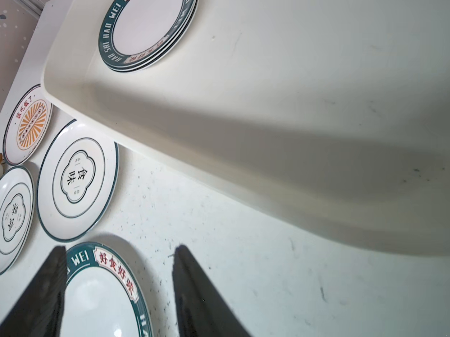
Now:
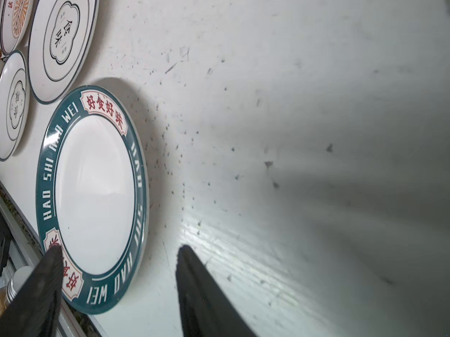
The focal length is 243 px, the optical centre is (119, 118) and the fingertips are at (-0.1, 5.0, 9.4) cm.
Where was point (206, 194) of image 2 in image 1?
out of view
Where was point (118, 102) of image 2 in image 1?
[130, 271]
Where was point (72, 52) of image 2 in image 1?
[85, 198]
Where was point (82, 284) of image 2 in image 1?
out of view
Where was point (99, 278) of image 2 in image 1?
out of view
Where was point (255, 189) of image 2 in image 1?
out of view
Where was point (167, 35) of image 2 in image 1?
[170, 227]
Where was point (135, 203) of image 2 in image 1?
out of view
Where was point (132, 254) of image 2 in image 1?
out of view
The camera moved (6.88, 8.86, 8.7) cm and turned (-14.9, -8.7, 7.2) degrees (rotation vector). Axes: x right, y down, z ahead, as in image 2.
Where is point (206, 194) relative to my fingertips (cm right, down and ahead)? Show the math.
Same point in image 1: out of view, so can't triangulate
Estimated depth ≈ 14.4 cm
Right of the camera ≈ 5.2 cm
Down from the camera ≈ 4.2 cm
Offset = (right, down, depth) - fingertips = (5.2, 4.2, 14.4) - (-0.1, 5.0, 9.4) = (5.3, -0.8, 5.0) cm
If I closed now, would that point be between the fingertips? no
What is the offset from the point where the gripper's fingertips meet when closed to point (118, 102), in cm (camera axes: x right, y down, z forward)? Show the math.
Same point in image 1: (130, 271)
Lens distortion: small, but non-square pixels can throw off triangulation
Estimated depth ≈ 18.6 cm
Right of the camera = (x - centre x) · depth / focal length = (118 - 119) · 18.6 / 243 = -0.1 cm
Down from the camera = (y - centre y) · depth / focal length = (102 - 118) · 18.6 / 243 = -1.2 cm
Offset = (right, down, depth) - fingertips = (-0.1, -1.2, 18.6) - (-0.1, 5.0, 9.4) = (0.0, -6.2, 9.2) cm
If I closed now, would that point be between the fingertips? no
